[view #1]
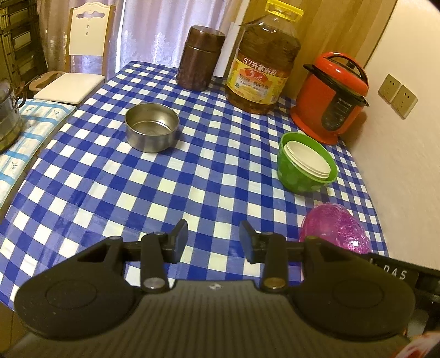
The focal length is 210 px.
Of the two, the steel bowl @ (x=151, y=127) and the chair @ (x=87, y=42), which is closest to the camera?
steel bowl
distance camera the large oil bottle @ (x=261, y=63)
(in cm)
47.0
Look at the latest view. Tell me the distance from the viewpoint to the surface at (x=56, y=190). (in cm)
27.4
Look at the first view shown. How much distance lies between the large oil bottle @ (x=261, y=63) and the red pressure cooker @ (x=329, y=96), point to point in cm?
21.9
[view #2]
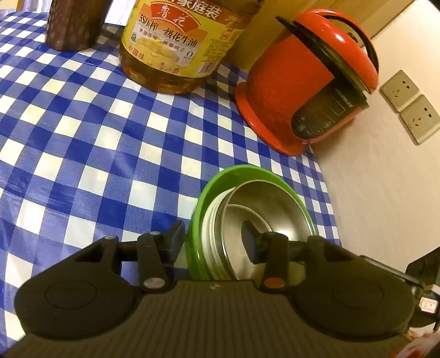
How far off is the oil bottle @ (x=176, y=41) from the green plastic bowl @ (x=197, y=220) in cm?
21.5
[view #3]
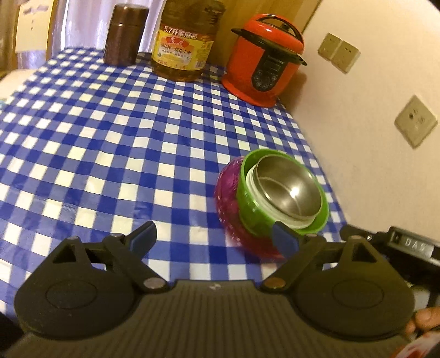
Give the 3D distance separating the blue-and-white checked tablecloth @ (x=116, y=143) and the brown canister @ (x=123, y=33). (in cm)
37.1
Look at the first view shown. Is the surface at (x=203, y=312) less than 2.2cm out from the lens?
No
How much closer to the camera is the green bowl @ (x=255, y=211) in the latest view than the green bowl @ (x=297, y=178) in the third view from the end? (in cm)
13.6
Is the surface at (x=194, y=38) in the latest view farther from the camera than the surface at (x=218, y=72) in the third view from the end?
No
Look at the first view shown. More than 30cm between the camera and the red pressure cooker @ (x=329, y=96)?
Yes
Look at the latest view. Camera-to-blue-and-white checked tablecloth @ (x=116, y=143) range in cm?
33.6
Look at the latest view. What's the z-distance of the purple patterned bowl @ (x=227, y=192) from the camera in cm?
29.6
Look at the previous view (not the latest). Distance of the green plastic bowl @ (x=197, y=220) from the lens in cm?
13.4
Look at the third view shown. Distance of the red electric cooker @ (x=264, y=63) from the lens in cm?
49.4
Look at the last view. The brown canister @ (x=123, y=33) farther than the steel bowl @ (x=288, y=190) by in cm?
13.3
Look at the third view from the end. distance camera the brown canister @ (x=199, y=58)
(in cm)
52.3
